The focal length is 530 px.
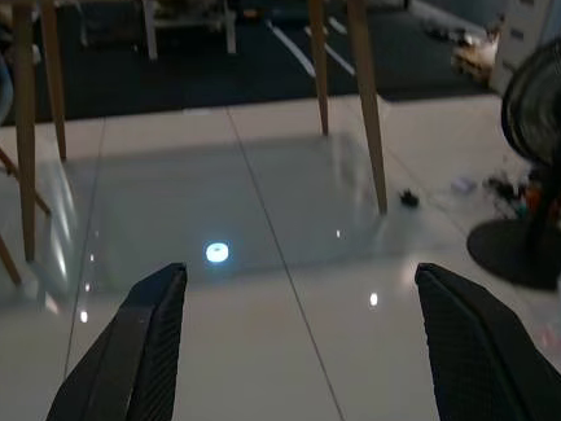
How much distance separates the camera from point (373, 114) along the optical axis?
147.6 centimetres

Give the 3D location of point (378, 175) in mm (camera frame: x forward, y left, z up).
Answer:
(1571, -286, 102)

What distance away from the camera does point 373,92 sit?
4.747ft

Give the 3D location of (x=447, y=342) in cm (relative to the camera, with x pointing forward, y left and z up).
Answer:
(9.6, -3.0, -2.4)

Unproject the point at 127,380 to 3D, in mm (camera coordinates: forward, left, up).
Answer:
(73, 22, -24)

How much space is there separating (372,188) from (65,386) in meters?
1.709

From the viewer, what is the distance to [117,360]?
0.249ft

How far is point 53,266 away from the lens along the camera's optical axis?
1.378 meters

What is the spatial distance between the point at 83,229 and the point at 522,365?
61.89 inches

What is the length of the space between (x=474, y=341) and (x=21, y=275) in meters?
1.447

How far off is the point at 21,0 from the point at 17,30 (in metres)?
0.131

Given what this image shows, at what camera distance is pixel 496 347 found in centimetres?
8.0

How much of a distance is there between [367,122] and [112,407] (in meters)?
1.472

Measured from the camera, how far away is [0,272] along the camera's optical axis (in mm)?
1344

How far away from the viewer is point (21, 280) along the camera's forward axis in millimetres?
1318

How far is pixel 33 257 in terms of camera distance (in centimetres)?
139.2

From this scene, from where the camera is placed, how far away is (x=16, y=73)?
121.0cm
